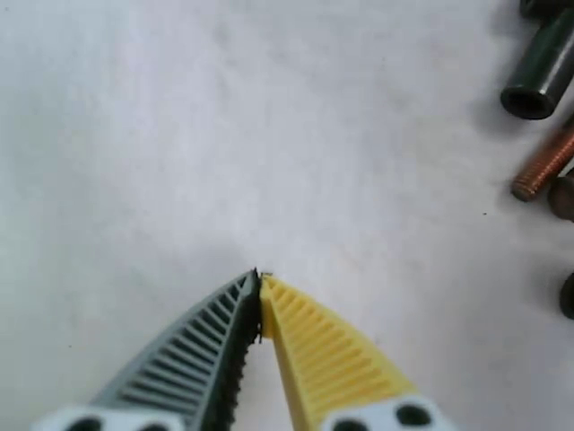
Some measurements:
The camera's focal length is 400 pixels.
Input: Are the camera and the spot at pixel (546,56) separated by more than 93 mm? Write 1 for yes and 0 for no.
Output: 1
Input: In this photo, does the spot at pixel (258,409) lie less than 260 mm from the point the shot was taken from? Write 1 for yes and 0 for no.
Output: 1
Input: Straight-line distance, the spot at pixel (78,282) to the spot at pixel (39,340)?
Output: 24 mm
Input: How far from the camera would you say the spot at pixel (208,127) is?
Output: 158 mm
